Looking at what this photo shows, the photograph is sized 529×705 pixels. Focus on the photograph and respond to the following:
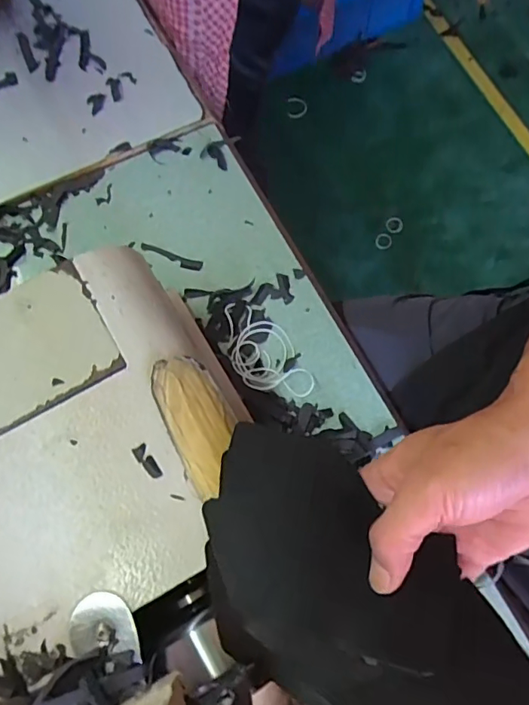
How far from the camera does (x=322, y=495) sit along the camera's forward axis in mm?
294

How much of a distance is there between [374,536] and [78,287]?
249 mm

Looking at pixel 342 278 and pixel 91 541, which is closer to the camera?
pixel 91 541

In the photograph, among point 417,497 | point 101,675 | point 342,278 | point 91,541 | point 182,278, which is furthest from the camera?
point 342,278

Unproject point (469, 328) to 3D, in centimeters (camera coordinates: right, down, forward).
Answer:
(19.7, -2.3, 49.2)

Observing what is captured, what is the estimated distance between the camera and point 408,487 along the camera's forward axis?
0.807 feet

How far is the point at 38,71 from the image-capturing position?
62.8 cm

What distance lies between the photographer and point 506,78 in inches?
90.94

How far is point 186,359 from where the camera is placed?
1.126 feet

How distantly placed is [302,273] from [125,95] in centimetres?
32.0

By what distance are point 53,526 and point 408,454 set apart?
0.686 feet

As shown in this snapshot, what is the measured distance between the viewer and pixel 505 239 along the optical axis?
5.336ft

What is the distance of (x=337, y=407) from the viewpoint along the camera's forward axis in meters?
0.474

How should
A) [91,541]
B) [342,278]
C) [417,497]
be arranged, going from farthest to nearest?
[342,278], [91,541], [417,497]

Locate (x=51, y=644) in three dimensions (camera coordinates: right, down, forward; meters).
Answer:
(-0.118, 0.162, 0.285)

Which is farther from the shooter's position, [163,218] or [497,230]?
[497,230]

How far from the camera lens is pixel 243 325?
19.66 inches

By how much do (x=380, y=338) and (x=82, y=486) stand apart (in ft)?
1.085

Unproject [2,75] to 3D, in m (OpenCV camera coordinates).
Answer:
(-0.321, -0.339, 0.629)

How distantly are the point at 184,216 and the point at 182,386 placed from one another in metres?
0.283

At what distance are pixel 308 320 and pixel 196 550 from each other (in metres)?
0.265

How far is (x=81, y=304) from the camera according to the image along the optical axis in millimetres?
351

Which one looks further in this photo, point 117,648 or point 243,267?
point 243,267
